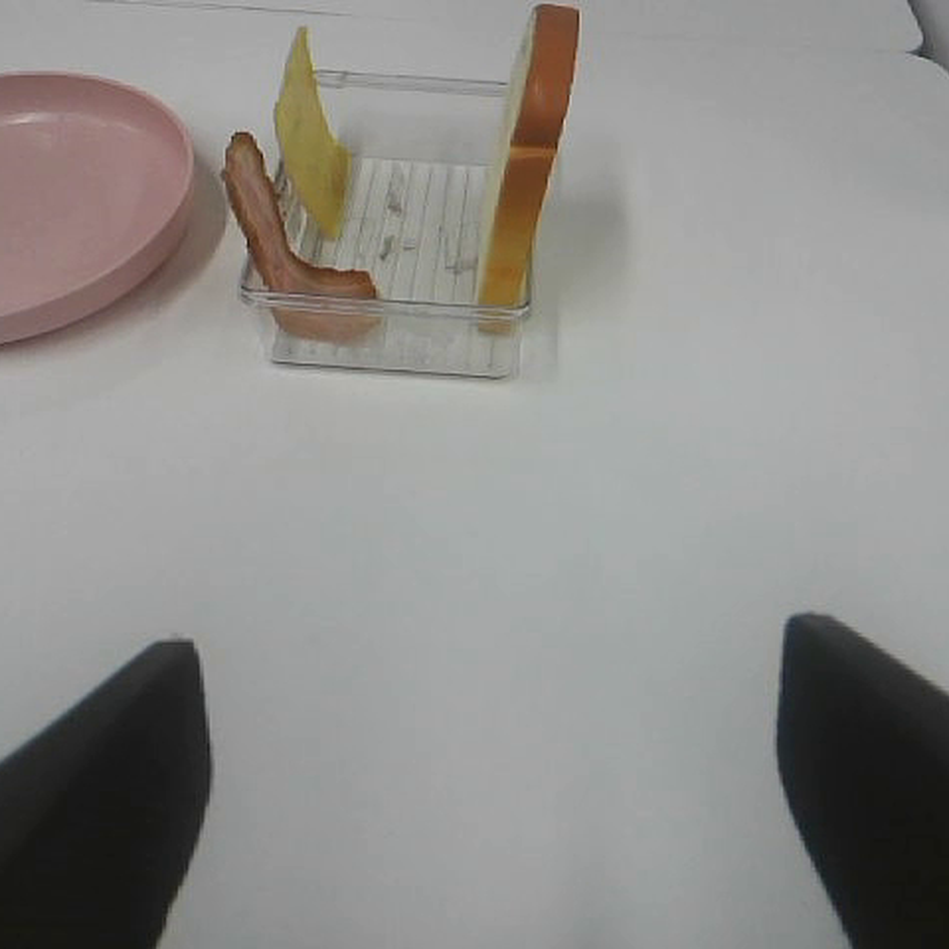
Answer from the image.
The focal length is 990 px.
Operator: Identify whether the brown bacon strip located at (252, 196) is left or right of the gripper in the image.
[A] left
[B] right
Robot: [A]
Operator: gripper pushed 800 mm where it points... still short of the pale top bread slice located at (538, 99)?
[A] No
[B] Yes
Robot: [A]
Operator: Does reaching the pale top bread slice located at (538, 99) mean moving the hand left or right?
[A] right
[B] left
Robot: [A]
